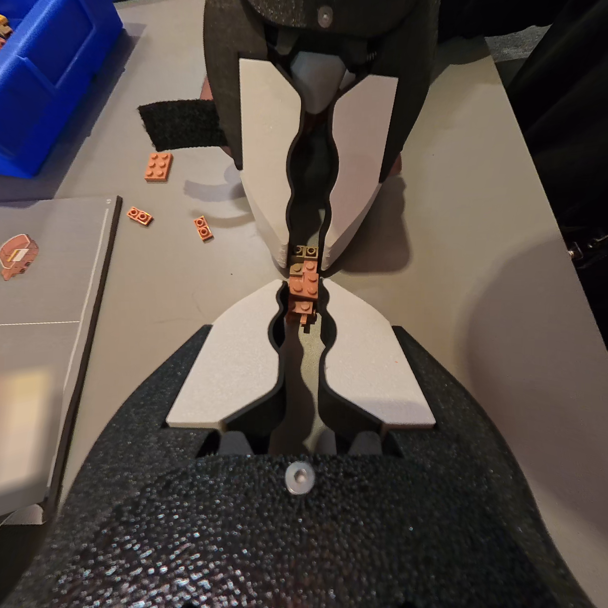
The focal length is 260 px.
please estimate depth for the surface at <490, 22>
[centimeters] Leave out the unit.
20.4
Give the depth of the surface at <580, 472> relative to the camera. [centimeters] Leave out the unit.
12.4
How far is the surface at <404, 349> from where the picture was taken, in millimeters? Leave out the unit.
84
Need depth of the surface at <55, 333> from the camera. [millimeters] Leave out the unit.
156
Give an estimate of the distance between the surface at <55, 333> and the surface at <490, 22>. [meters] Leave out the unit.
0.391
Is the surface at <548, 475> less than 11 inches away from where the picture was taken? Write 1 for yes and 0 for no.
1
